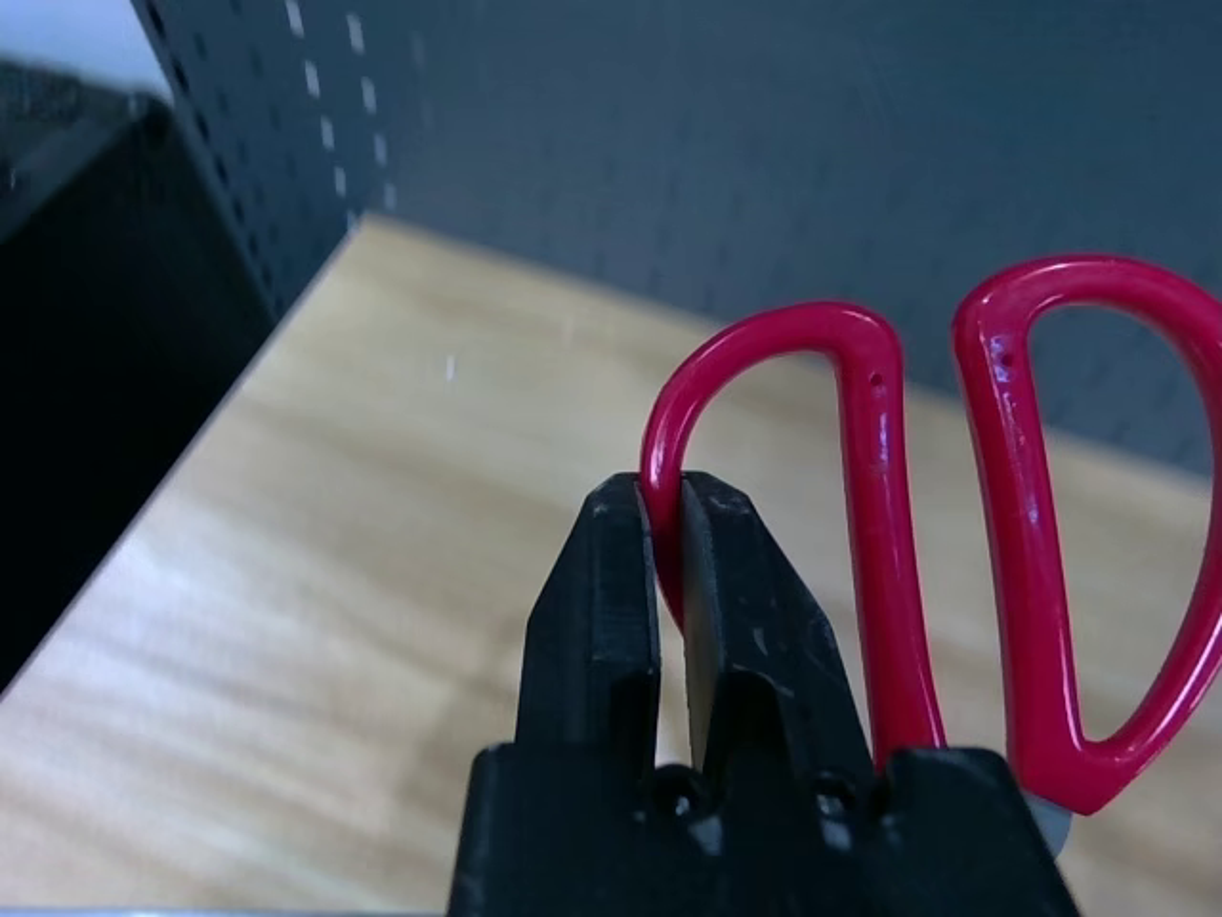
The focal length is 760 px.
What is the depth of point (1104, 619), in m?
0.263
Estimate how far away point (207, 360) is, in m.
0.639
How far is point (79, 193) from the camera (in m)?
0.484
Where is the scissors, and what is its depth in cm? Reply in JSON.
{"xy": [1066, 772], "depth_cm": 10.9}
